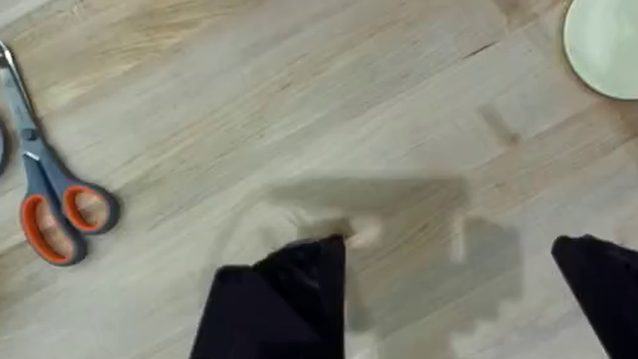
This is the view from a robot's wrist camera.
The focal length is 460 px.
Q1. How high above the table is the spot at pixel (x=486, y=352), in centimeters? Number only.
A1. 0.0

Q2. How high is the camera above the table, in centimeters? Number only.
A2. 40.8

